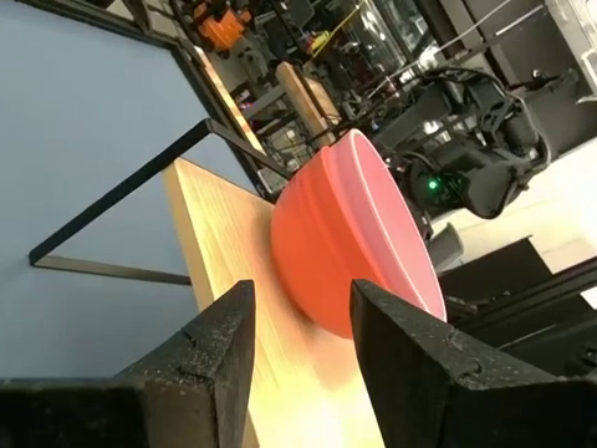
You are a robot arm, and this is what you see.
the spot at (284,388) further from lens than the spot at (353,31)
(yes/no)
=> no
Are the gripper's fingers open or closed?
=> The gripper's fingers are open, with a gap between them.
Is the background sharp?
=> No, the background looks somewhat soft and blurry.
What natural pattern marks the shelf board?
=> Woodgrain
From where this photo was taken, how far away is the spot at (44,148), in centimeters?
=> 36.6 centimetres
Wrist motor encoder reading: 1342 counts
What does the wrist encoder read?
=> 1342 counts
